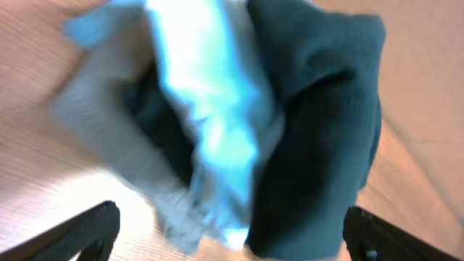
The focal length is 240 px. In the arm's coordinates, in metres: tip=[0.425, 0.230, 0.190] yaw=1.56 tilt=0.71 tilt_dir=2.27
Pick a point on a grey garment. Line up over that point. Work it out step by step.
Grey garment: at (88, 108)
Where the gripper would land: (150, 167)
Offset right in the image ≈ -0.046 m
Offset up in the image ≈ 0.050 m
Image right, in the arm's axes = (cos(yaw), sin(yaw)) = (cos(1.56), sin(1.56)) = (0.011, 1.000)
Image up, in the arm's axes = (-sin(yaw), cos(yaw)) = (-1.000, 0.011)
Move = offset right × image right + offset up × image up = -0.046 × (0.011, 1.000) + 0.050 × (-1.000, 0.011) = (-0.051, -0.045) m
Target = tip + move = (0.425, 0.230) + (-0.051, -0.045) = (0.374, 0.185) m
Distance to move = √((-0.051)² + (-0.045)²) = 0.068 m
Already lined up (within 0.02 m)? 0.068 ≥ 0.02, so no
